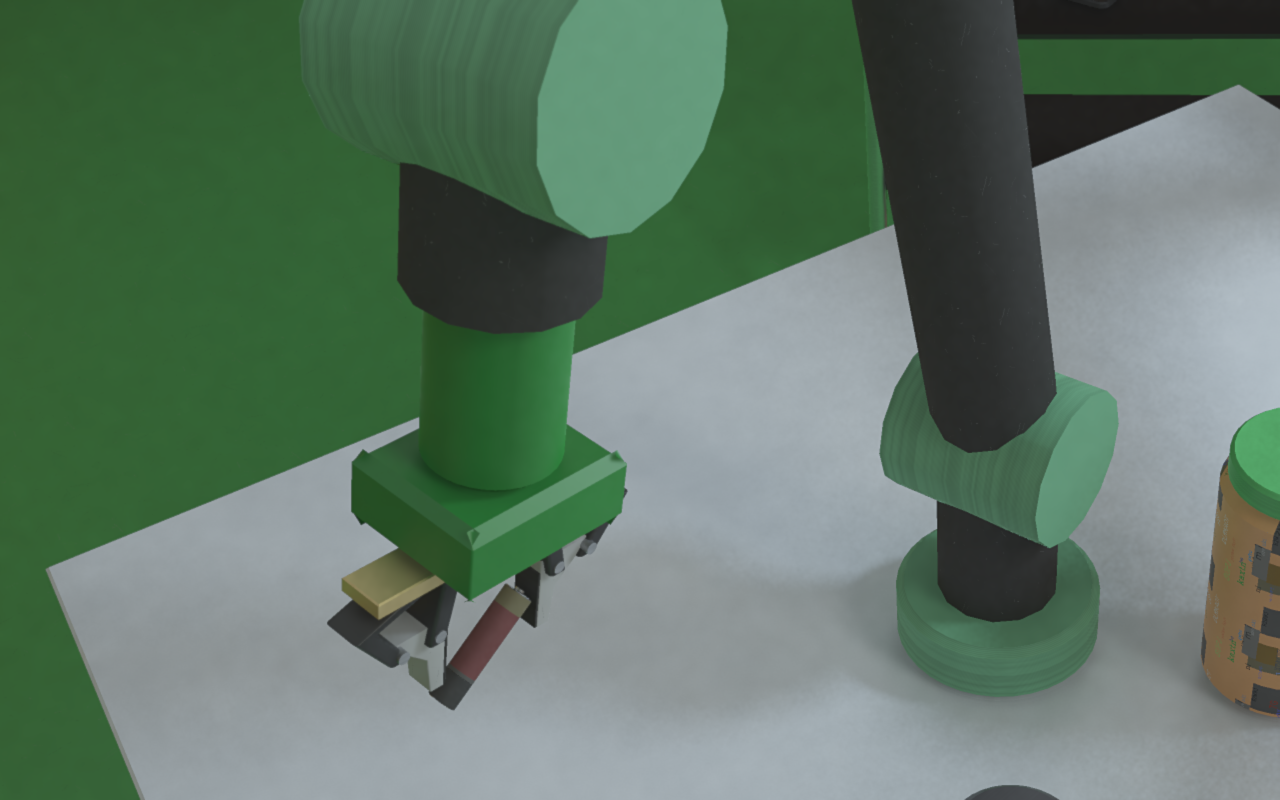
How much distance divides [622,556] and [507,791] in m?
0.168

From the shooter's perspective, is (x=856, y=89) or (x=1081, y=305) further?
(x=856, y=89)

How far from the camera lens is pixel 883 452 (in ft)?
3.039

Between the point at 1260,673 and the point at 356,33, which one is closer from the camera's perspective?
the point at 356,33

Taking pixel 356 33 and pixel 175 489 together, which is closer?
pixel 356 33

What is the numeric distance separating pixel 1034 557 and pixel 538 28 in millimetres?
544

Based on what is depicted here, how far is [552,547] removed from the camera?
0.596m

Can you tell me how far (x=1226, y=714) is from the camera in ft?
3.118

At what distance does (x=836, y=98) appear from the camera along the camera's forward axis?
3182 millimetres

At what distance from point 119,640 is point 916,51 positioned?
584mm

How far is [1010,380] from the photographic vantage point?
0.854m

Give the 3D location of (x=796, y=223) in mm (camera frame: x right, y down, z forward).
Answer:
(234, -263, 2924)

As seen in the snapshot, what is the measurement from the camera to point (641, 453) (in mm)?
1144

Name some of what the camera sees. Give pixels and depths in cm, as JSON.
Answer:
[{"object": "battery", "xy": [481, 645], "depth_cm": 63.9}]

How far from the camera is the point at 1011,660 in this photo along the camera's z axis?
95.2 cm

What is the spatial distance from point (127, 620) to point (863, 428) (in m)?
0.430

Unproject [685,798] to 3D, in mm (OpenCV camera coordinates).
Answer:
(22, 192, 946)

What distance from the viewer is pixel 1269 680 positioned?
0.924 metres
